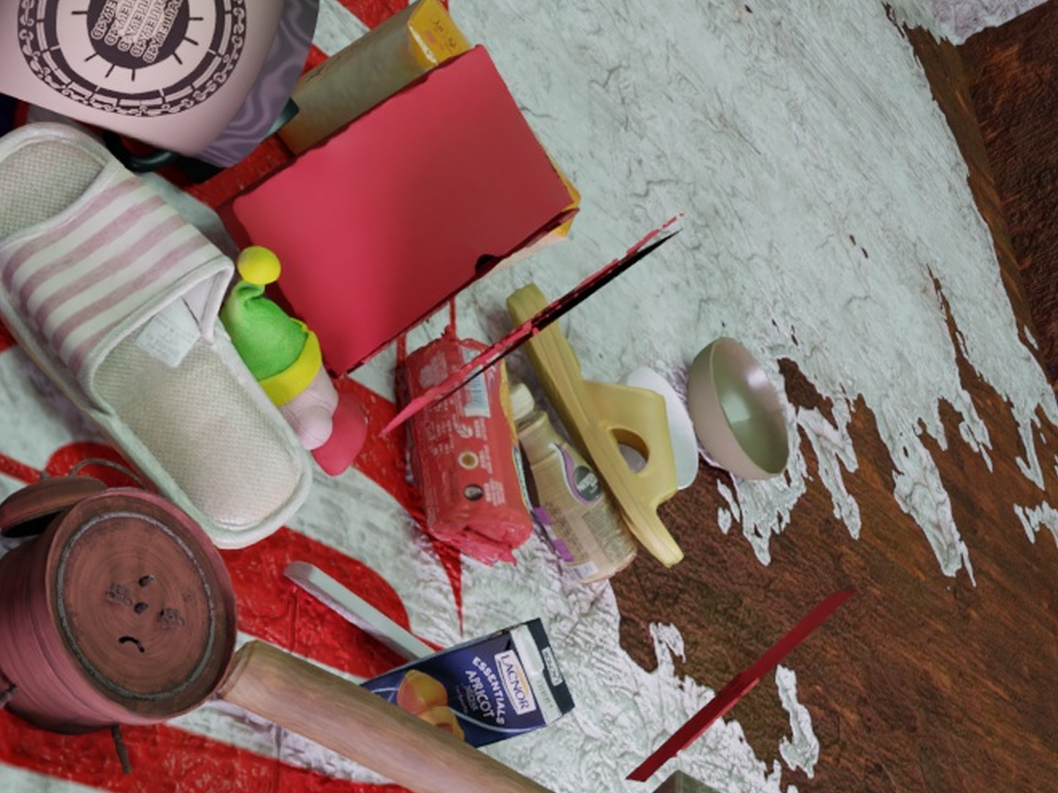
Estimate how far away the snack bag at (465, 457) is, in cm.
106.4
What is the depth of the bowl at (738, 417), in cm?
149.3
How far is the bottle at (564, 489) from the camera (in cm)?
116.4
